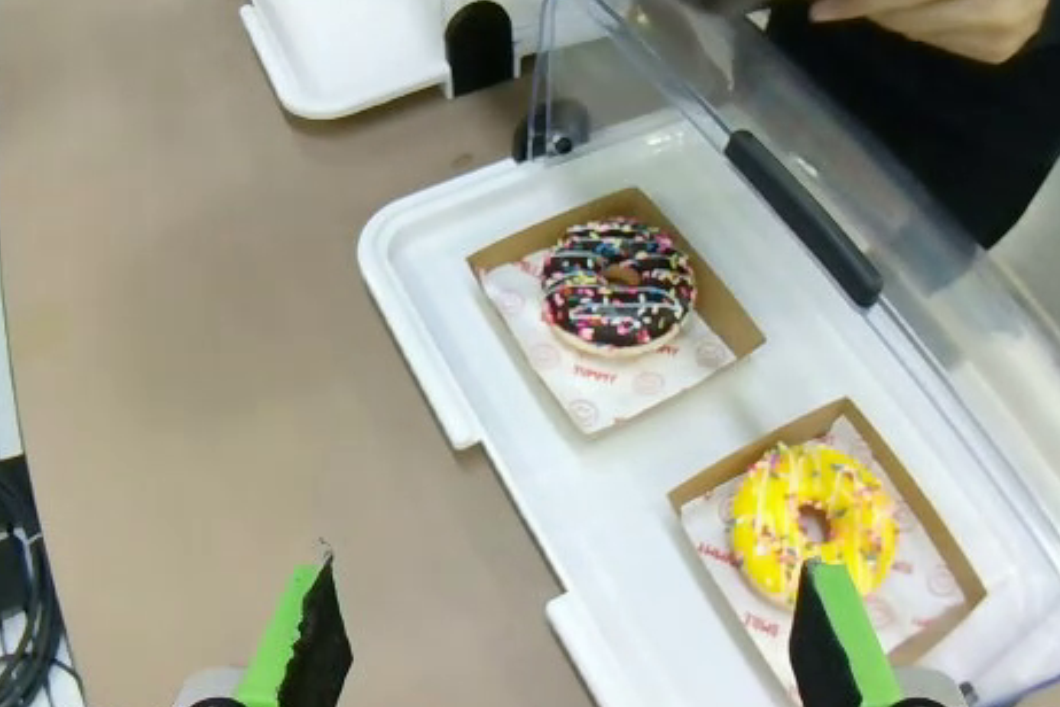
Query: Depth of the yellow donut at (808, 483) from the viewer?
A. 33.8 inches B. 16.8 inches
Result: B. 16.8 inches
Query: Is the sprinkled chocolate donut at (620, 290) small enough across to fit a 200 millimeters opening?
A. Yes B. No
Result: A. Yes
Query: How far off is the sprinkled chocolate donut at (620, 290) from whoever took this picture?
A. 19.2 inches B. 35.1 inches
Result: A. 19.2 inches
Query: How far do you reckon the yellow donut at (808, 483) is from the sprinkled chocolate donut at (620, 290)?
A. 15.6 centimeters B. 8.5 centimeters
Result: A. 15.6 centimeters
